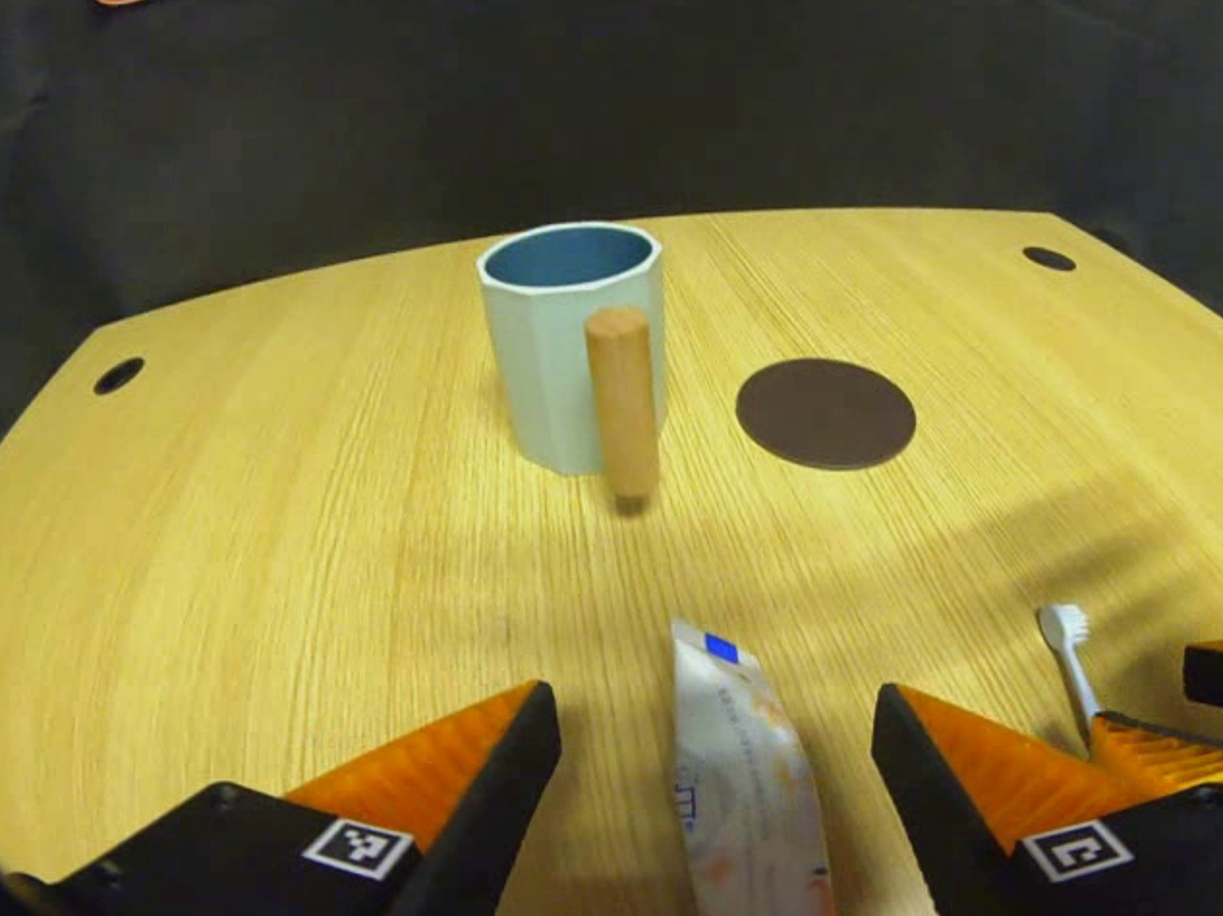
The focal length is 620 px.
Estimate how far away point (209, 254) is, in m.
0.45
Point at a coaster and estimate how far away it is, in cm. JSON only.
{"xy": [825, 412], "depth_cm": 31.3}
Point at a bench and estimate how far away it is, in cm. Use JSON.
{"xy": [240, 540], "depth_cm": 24.1}
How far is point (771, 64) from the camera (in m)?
0.44
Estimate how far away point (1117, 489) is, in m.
0.27
